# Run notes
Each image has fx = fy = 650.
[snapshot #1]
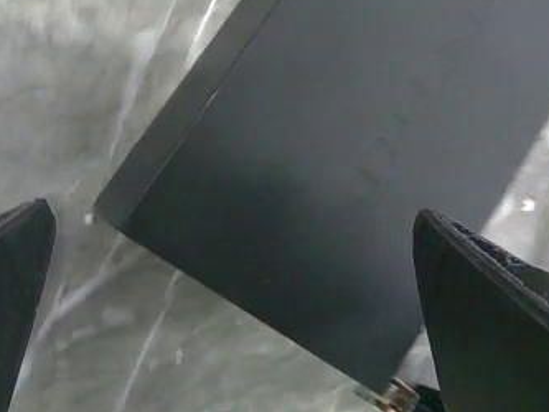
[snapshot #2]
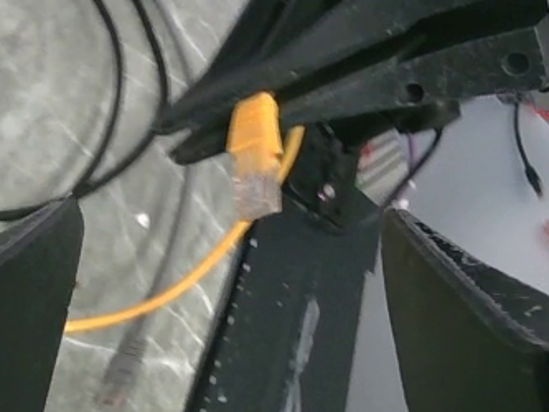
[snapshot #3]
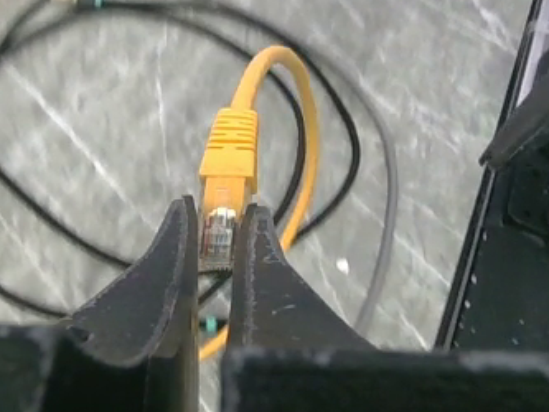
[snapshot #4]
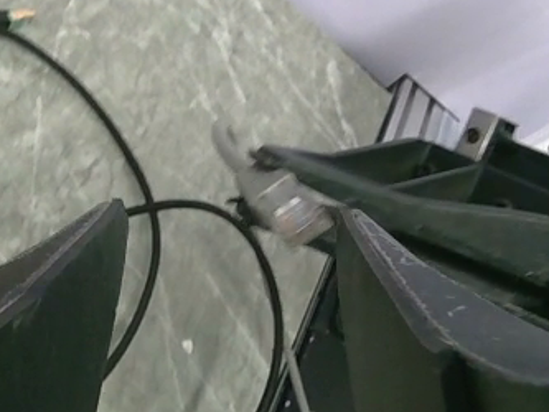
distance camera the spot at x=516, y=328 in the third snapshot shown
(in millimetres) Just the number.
439
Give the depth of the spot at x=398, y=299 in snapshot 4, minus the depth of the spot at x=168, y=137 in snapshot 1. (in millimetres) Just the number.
-61
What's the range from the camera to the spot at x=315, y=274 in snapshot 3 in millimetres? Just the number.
441
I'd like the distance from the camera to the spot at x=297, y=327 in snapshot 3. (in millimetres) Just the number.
83
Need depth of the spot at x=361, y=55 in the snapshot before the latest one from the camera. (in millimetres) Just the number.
556
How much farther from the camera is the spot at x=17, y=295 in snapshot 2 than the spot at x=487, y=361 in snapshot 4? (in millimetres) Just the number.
48
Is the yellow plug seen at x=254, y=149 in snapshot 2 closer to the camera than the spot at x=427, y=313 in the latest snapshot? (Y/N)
N
